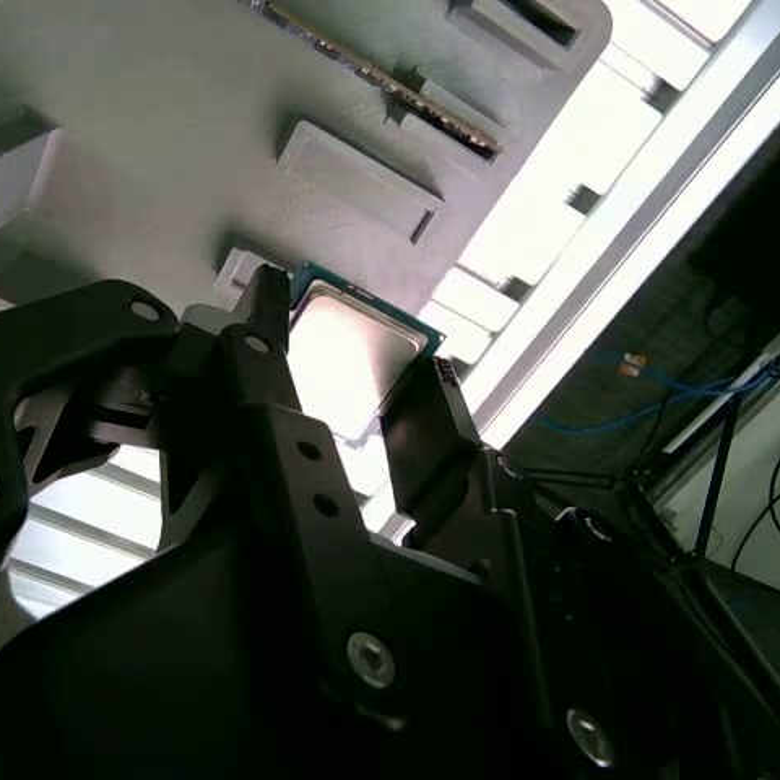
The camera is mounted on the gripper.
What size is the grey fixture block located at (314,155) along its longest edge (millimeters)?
The longest measurement of the grey fixture block located at (314,155) is around 57 millimeters.
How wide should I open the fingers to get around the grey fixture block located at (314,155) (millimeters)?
For the grey fixture block located at (314,155), the width is 17 millimeters.
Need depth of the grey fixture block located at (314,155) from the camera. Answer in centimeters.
Seen from the camera, the grey fixture block located at (314,155) lies at a depth of 20.9 centimeters.
